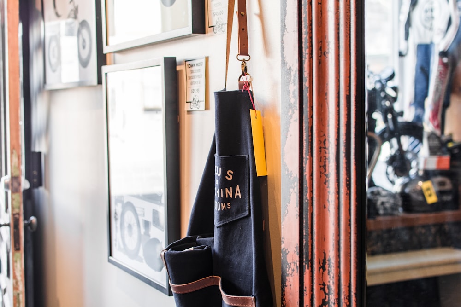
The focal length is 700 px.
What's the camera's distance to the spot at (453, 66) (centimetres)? 106.3
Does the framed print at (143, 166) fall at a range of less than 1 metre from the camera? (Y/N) N
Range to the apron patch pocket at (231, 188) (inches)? 53.0
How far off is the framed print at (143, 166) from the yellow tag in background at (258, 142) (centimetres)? 46.6
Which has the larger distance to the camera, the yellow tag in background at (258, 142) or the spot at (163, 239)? spot at (163, 239)
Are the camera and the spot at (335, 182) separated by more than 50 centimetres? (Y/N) Y
